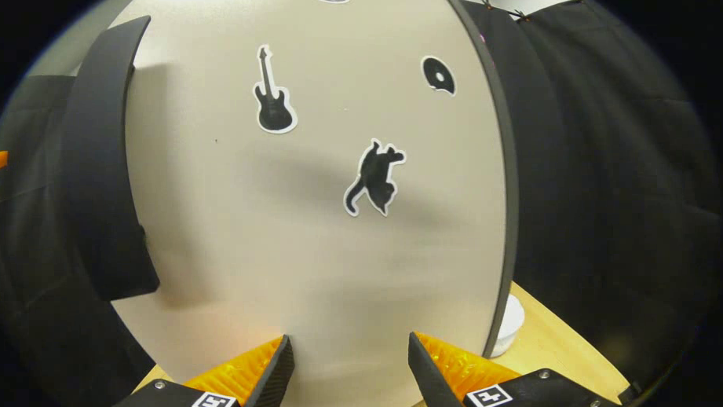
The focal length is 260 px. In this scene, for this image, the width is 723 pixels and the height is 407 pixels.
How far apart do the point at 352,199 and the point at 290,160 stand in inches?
1.63

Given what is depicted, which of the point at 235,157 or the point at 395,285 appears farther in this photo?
the point at 395,285

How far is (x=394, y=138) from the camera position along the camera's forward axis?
148 millimetres

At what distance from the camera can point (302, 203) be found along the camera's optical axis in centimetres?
12.5

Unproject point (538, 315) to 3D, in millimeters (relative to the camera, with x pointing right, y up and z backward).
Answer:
(509, -335, -500)

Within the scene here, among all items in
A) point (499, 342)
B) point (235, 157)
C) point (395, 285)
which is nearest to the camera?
point (235, 157)

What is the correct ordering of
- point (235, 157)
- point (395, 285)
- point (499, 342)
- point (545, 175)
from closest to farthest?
1. point (235, 157)
2. point (395, 285)
3. point (499, 342)
4. point (545, 175)

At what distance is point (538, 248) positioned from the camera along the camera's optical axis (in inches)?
30.14

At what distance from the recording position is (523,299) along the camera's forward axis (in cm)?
60.2

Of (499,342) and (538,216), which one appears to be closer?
(499,342)

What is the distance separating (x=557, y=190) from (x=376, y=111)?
3.112 ft

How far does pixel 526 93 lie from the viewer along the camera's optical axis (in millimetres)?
708

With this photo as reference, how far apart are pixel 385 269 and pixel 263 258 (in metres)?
0.077

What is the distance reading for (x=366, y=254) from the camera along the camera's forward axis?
14.6cm

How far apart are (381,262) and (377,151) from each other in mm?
77

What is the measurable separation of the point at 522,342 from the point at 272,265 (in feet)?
2.079

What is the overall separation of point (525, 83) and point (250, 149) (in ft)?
3.432

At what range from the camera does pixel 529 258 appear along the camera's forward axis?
0.774 meters

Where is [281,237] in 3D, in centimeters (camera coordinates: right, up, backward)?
(-4.1, -1.9, -12.1)

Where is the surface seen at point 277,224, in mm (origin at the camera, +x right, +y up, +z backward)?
(-42, -11, -120)

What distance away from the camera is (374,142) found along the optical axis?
141mm

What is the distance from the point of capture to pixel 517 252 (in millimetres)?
779

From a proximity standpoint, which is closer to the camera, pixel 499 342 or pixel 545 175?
pixel 499 342
